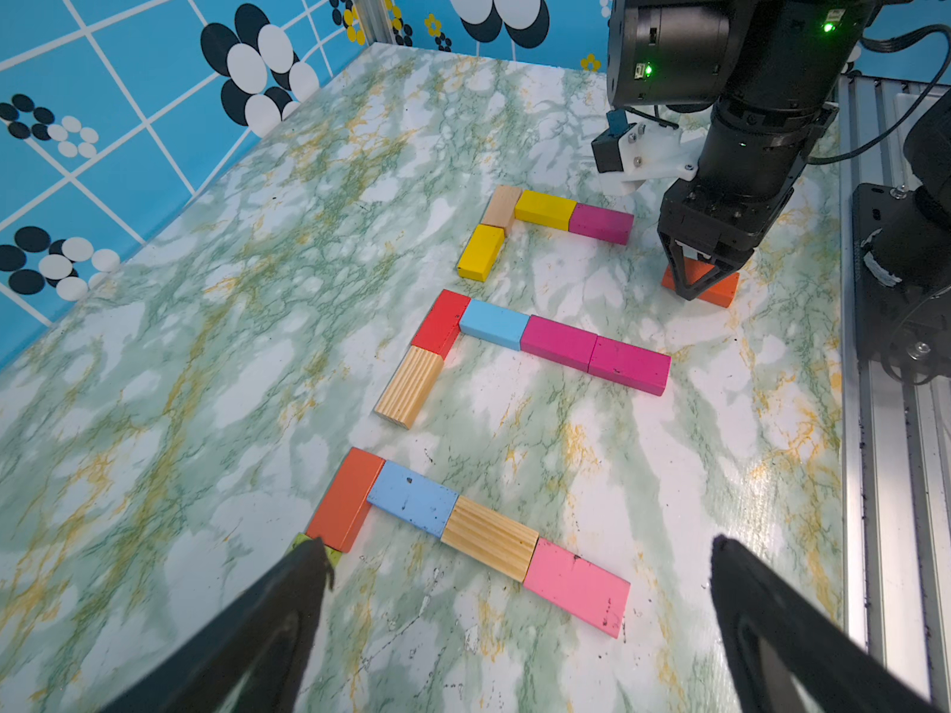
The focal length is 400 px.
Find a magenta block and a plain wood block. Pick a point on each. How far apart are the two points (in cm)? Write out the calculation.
Magenta block: at (635, 367), depth ≈ 31.7 cm
Plain wood block: at (481, 533), depth ≈ 26.4 cm
Offset in the image plane ≈ 15.4 cm
Depth offset = 31.7 − 26.4 = 5.3 cm
Total distance = √(offset in the image plane² + depth offset²) = √(15.4² + 5.3²) = 16.3 cm
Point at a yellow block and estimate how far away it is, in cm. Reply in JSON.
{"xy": [488, 236], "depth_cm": 40.5}
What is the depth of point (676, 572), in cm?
25.6
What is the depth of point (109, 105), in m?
0.433
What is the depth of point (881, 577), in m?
0.247
